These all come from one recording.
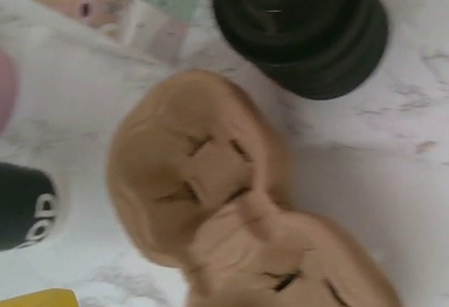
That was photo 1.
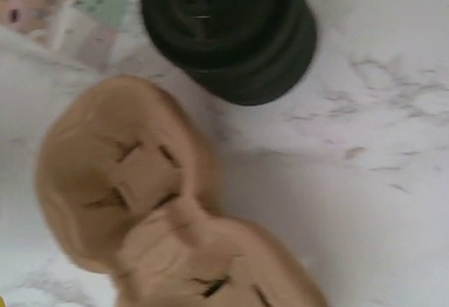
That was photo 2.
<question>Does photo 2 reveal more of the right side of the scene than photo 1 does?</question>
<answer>yes</answer>
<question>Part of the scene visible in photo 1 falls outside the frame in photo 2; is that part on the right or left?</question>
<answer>left</answer>
